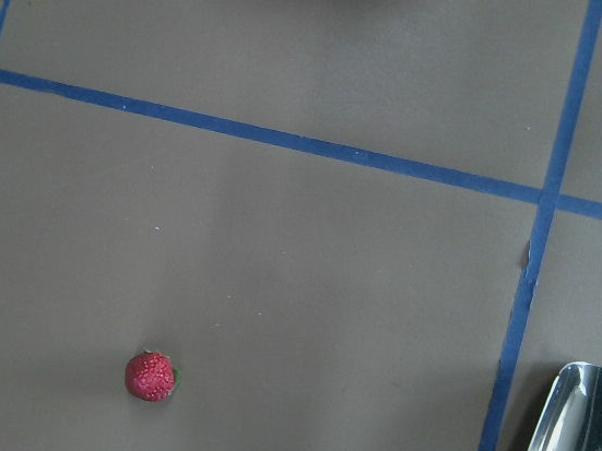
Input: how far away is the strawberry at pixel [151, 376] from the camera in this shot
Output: ~313 mm
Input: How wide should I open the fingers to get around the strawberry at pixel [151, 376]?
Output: ~32 mm
